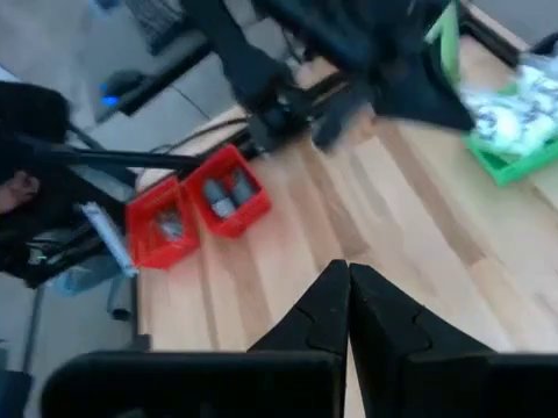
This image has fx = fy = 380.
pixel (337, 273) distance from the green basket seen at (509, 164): 45 cm.
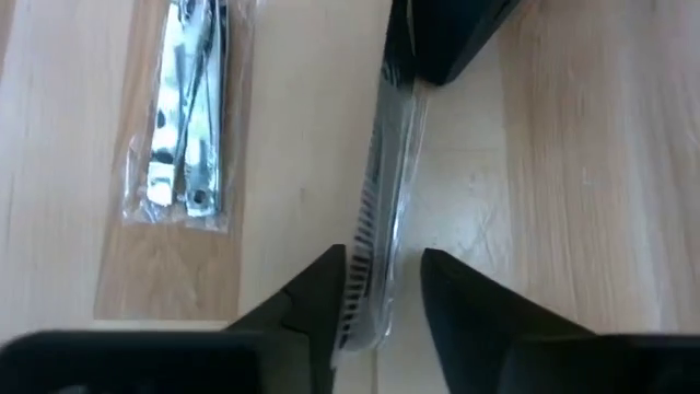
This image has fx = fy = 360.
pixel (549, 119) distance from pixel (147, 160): 14 cm.
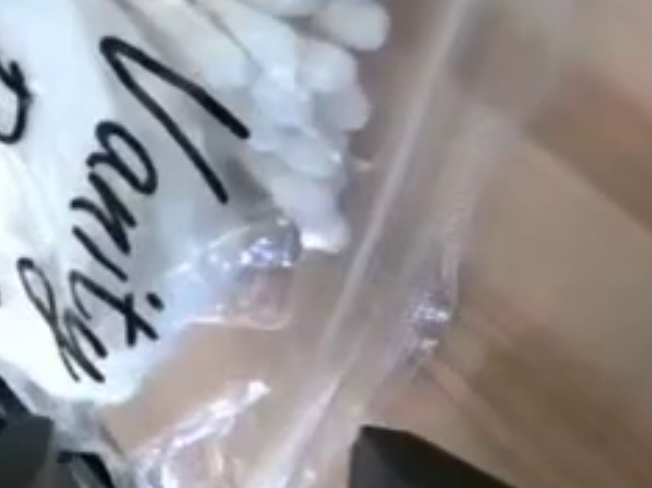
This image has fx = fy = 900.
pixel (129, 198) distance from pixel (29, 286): 2 cm.
